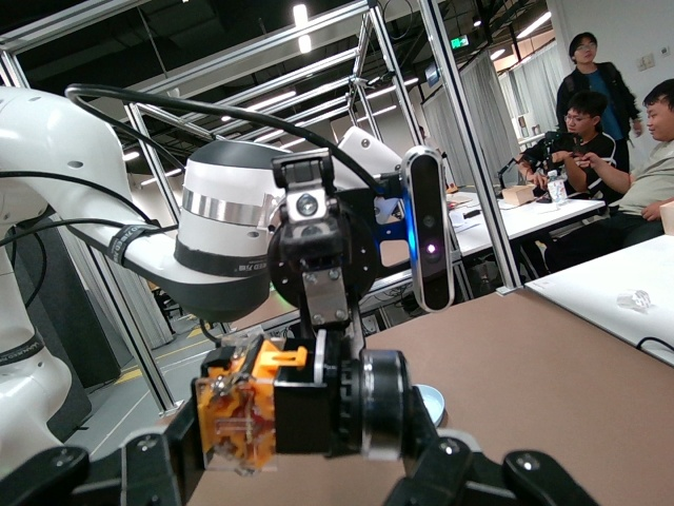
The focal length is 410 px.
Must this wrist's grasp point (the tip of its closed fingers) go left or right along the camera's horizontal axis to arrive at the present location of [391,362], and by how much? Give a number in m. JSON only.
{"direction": "right", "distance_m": 0.028}

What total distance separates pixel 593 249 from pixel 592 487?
190.1 cm

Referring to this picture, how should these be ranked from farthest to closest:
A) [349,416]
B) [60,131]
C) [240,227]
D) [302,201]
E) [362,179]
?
[60,131] → [240,227] → [362,179] → [302,201] → [349,416]

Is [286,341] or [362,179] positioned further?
[362,179]

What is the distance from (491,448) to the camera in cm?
66.3

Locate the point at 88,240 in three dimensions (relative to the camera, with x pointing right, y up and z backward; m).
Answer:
(-0.234, 0.013, -0.377)

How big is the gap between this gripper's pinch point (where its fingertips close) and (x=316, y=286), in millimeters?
72

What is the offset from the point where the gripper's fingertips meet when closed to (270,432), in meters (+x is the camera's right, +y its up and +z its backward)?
(-0.011, 0.005, 0.038)

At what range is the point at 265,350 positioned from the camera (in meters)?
0.136

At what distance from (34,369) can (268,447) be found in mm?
588

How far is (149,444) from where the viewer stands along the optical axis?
111 millimetres

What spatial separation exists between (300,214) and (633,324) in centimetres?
92.3

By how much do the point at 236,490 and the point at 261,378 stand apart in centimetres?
80.7

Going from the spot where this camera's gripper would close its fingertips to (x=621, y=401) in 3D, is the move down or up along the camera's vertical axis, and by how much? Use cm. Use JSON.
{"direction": "down", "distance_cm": 18.0}

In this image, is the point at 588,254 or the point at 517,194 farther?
the point at 517,194

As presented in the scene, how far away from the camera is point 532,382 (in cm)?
79.2

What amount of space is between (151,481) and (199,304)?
0.244m

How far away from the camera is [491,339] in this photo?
1.009 metres

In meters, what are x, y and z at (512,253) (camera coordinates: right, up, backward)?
(0.529, 0.004, -1.244)

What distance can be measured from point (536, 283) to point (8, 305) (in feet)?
4.112

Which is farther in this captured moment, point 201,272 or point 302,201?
point 201,272

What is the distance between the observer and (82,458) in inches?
4.16

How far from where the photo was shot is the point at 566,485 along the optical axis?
95 mm

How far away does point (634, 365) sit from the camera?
2.400 ft

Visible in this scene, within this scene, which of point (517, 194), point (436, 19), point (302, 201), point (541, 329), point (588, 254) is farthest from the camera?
point (517, 194)

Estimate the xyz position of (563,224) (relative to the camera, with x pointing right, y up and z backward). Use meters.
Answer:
(1.084, 0.148, -1.957)

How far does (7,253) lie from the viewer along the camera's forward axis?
1.655 feet
